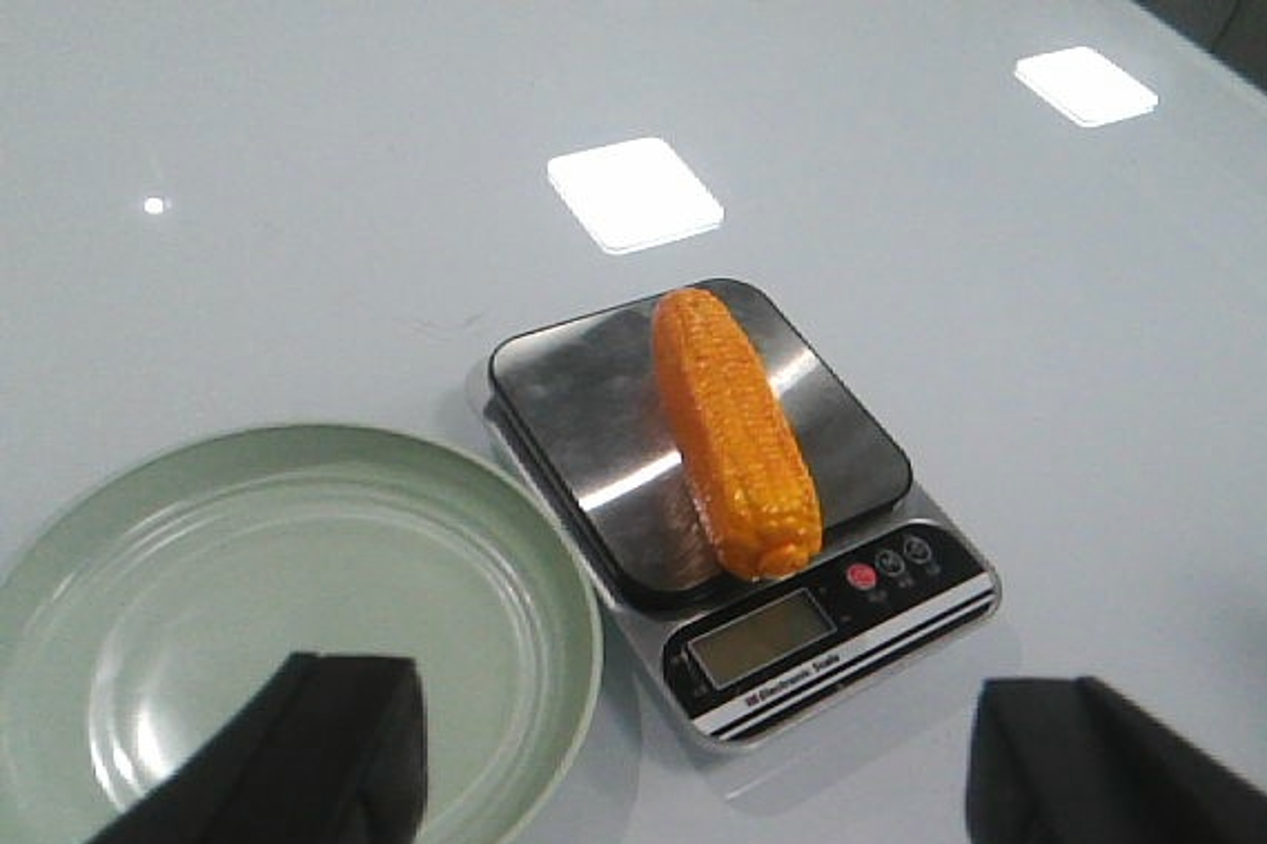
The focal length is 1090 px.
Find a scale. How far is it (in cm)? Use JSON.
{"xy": [740, 655], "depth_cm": 39.2}
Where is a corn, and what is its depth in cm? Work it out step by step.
Location: (749, 479)
Opposite edges: (679, 449), (784, 414)
Apparent span = sqrt((784 - 679)^2 + (449 - 414)^2) = 111 px
Physical span ≈ 4.1 cm
Distance = focal length * physical span / apparent span = 1090 * 4.1 / 111 = 40.3 cm
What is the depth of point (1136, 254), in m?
0.636
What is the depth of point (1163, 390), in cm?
56.4
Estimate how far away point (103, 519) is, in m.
0.385
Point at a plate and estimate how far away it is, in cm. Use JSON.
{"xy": [250, 546], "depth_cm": 40.4}
